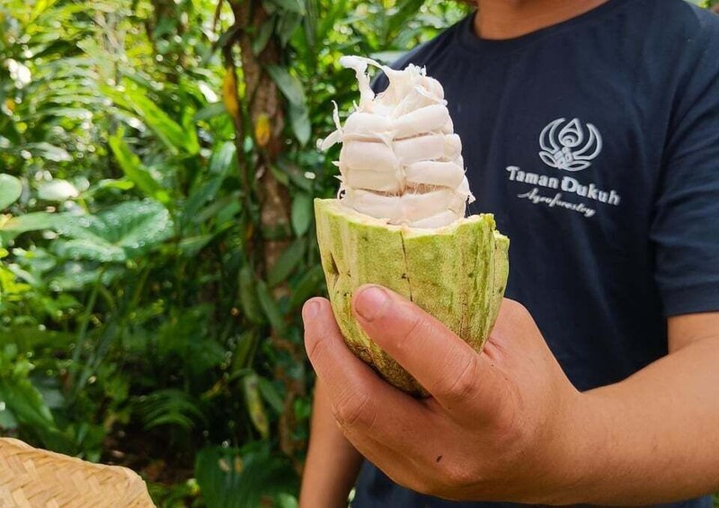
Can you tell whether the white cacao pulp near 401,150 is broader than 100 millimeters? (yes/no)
No.
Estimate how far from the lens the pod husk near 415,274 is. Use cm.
~40.9 centimeters.
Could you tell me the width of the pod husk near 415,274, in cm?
~8.1 centimeters.
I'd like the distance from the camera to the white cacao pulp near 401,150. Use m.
~0.429 meters.
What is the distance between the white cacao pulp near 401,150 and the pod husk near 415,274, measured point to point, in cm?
~6.0 centimeters.
